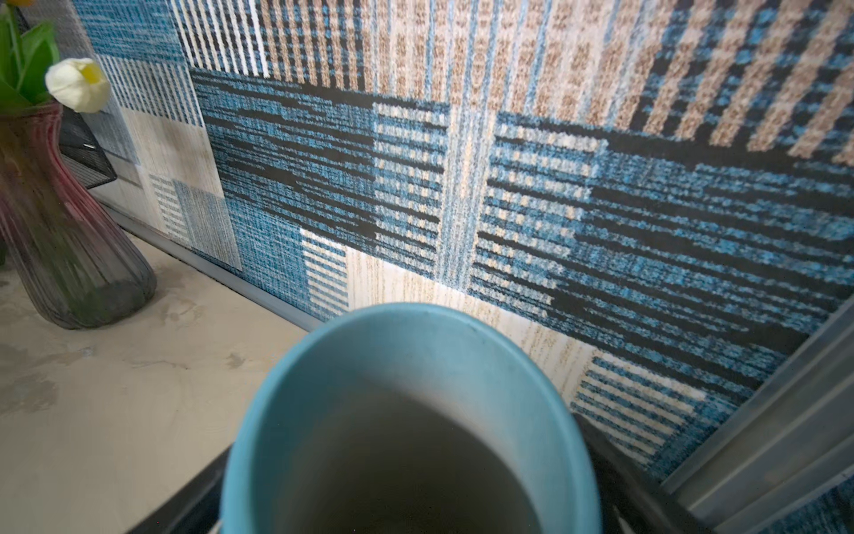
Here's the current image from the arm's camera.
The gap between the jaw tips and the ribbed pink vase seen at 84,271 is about 16.9 inches.
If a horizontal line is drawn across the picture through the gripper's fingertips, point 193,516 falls below it.
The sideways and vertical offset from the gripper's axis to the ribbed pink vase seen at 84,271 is 14.2 inches left and 2.6 inches down.
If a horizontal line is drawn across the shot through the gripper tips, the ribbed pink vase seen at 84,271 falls above it.
